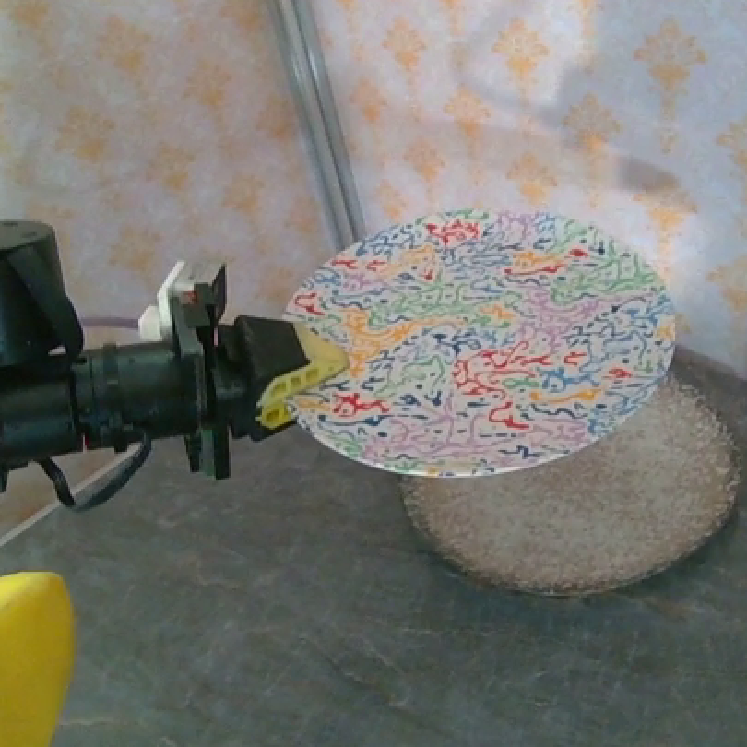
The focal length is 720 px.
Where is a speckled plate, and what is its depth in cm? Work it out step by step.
Pixel: (504, 336)
Edges: (334, 343), (674, 343)
Span in pixels = 674 - 334 = 340 px
Actual span ~ 20.9 cm
Distance from the camera = focal length * actual span / span in pixels = 720 * 20.9 / 340 = 44.3 cm
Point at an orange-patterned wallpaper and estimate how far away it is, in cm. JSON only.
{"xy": [58, 59], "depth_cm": 63.7}
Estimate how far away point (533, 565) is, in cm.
50.7
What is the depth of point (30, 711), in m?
0.084
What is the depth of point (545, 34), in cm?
61.2
